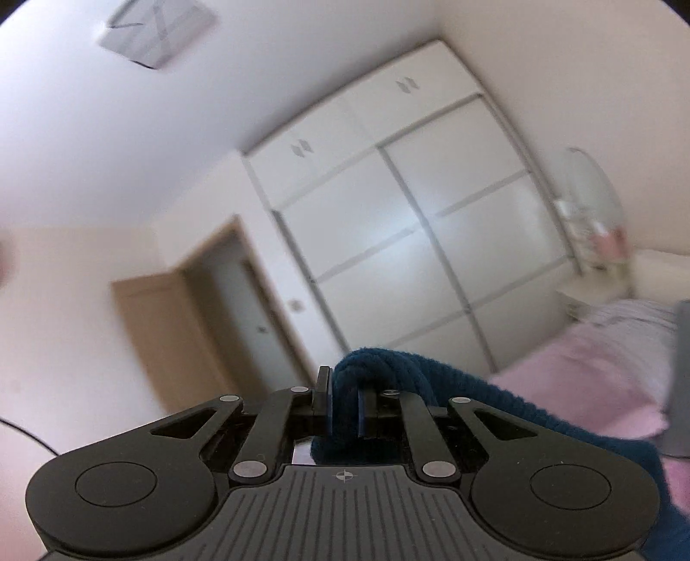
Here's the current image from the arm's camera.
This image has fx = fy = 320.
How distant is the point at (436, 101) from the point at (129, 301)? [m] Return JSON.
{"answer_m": 2.63}
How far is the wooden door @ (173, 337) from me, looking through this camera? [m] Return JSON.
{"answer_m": 2.29}
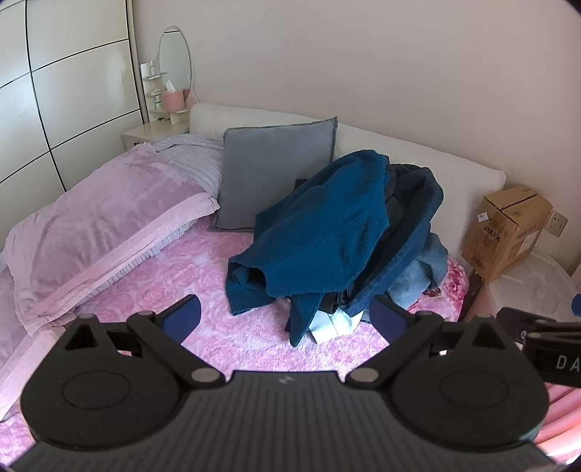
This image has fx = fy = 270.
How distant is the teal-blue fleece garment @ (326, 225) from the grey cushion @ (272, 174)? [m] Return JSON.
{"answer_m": 0.37}
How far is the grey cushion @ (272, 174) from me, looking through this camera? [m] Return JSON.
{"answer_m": 0.84}
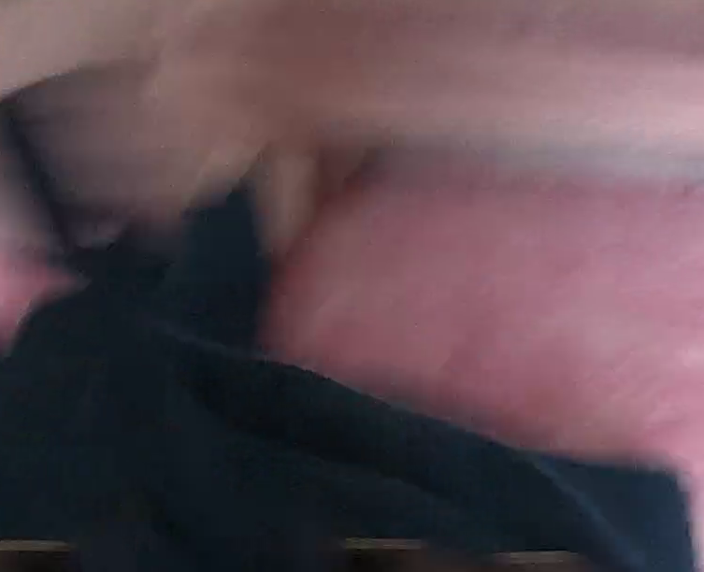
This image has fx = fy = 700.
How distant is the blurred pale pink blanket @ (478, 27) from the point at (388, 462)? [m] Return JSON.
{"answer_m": 0.35}
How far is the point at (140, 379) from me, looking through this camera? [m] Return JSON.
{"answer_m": 0.39}
